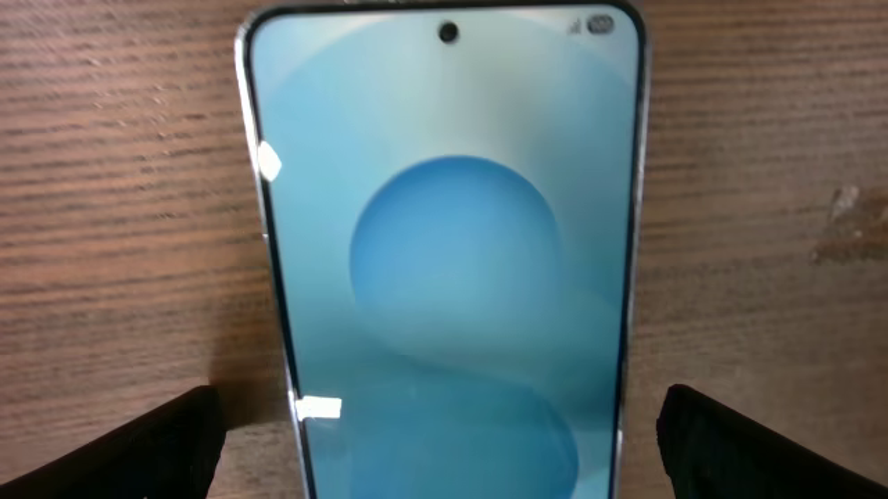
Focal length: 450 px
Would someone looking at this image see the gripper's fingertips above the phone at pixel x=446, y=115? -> no
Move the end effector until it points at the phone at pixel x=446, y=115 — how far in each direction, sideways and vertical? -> right: 0.1 cm, then up: 5.9 cm
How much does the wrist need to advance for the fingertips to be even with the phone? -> about 1.2 cm
